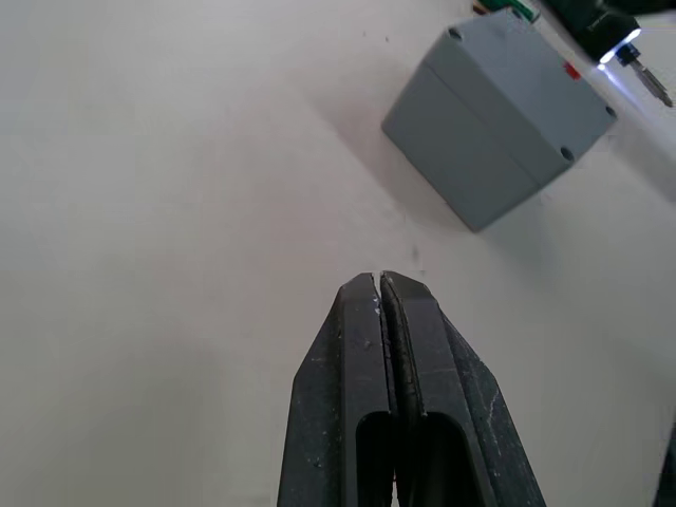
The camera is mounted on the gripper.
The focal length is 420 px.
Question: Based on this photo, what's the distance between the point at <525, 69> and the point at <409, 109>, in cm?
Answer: about 5.5 cm

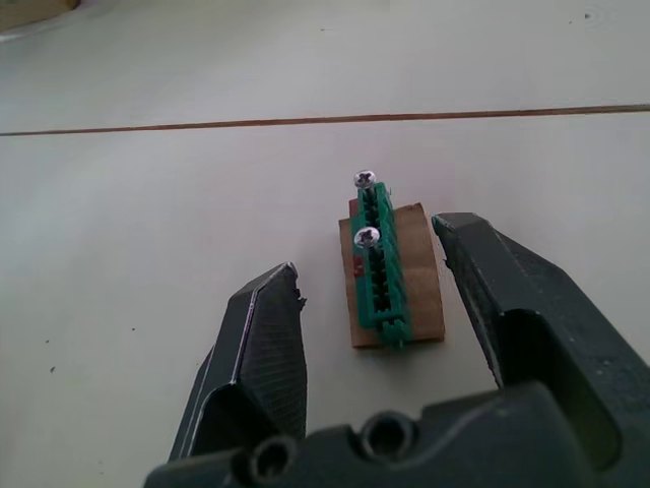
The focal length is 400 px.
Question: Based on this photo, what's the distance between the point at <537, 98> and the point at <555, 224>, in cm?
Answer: about 5.2 cm

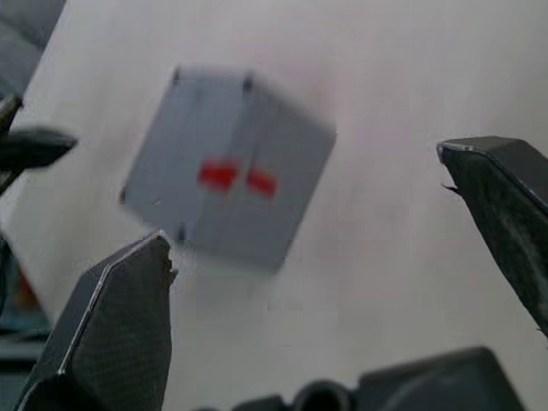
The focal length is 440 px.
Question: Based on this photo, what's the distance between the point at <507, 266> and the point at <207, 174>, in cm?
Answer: about 11.2 cm

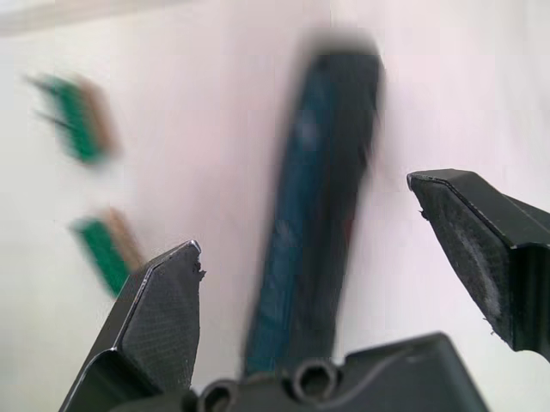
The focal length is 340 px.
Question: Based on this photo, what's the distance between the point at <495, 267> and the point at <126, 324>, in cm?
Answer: about 7.5 cm

